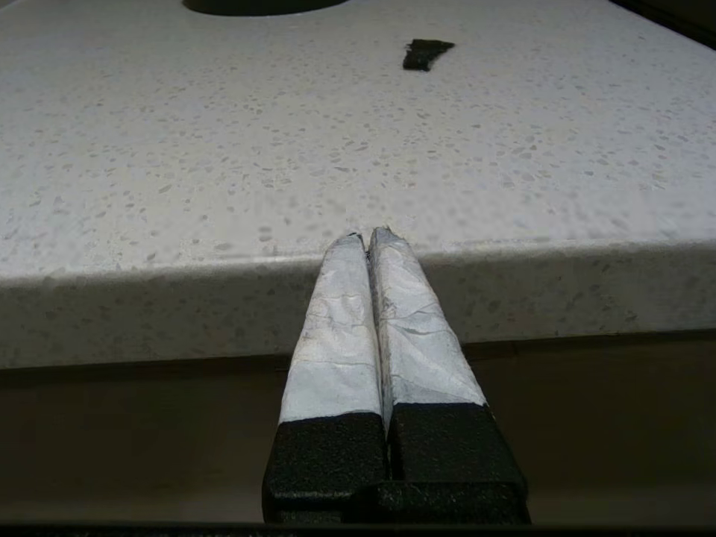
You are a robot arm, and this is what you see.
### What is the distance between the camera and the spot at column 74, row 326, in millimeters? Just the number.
135

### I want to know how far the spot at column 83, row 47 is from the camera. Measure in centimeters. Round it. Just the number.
28

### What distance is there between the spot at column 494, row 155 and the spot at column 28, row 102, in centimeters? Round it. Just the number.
21

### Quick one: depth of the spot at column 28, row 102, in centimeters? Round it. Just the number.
22

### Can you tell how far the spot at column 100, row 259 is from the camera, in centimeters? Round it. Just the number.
13

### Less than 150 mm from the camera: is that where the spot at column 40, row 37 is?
nope

